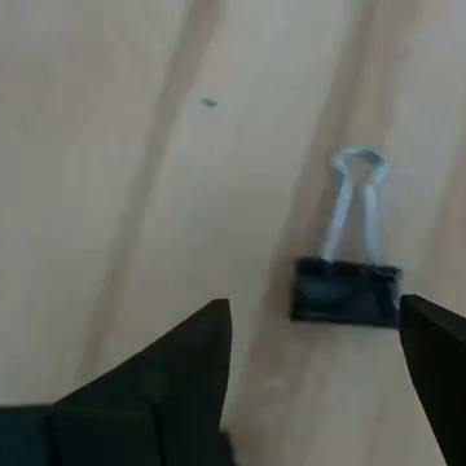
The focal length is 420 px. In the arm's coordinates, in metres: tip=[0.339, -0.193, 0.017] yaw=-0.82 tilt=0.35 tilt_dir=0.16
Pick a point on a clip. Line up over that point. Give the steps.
Clip: pixel (344, 288)
Going straight down, the gripper lands at: (296, 298)
Offset right in the picture ~ 0.015 m
Offset up in the picture ~ 0.003 m
Picture right, in the arm's axes = (cos(yaw), sin(yaw)) = (cos(-0.82), sin(-0.82)) = (0.682, -0.731)
Picture up, in the arm's axes = (-sin(yaw), cos(yaw)) = (0.731, 0.682)
Move = offset right * picture right + offset up * picture up = 0.015 * (0.682, -0.731) + 0.003 * (0.731, 0.682) = (0.012, -0.009) m
Target = tip + move = (0.339, -0.193) + (0.012, -0.009) = (0.351, -0.202) m
Length of the move = sqrt(0.012**2 + (-0.009)**2) = 0.015 m
Lined up to begin with (within 0.02 m)? 0.015 < 0.02, so yes
